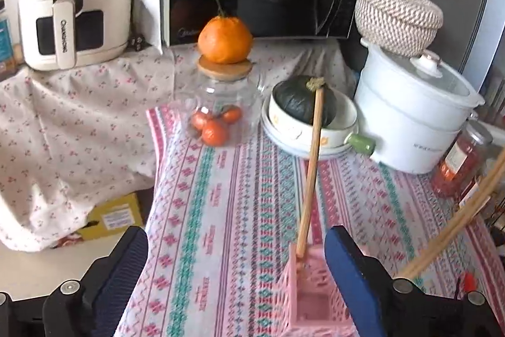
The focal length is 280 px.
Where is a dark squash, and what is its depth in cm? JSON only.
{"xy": [293, 94], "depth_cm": 42.3}
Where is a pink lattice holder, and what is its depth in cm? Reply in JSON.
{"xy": [313, 314], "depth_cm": 26.5}
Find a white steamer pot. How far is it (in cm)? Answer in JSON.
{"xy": [414, 104], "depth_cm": 36.6}
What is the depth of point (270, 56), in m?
0.62
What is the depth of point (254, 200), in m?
0.39
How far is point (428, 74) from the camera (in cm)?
38.3
